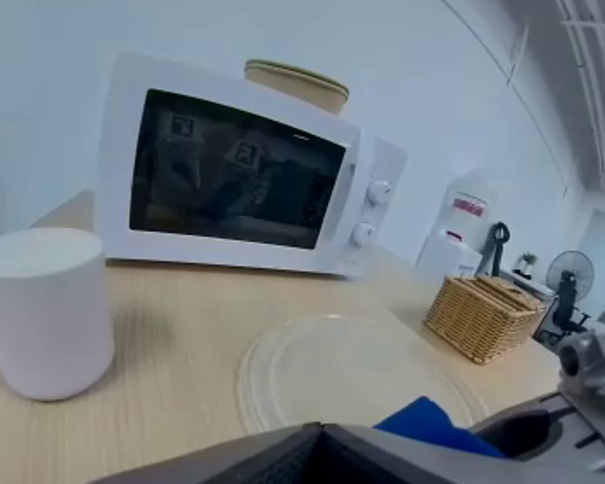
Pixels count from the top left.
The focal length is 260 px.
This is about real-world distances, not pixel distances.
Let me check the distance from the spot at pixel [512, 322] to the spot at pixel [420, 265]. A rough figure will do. 154 cm
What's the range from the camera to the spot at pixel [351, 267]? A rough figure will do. 47 cm
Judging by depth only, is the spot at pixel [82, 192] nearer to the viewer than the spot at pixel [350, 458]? No
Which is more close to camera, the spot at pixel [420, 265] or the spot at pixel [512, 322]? The spot at pixel [512, 322]
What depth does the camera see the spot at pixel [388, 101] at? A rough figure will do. 122 cm
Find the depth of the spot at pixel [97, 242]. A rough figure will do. 15 cm
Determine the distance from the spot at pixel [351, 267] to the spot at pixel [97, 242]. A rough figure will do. 40 cm
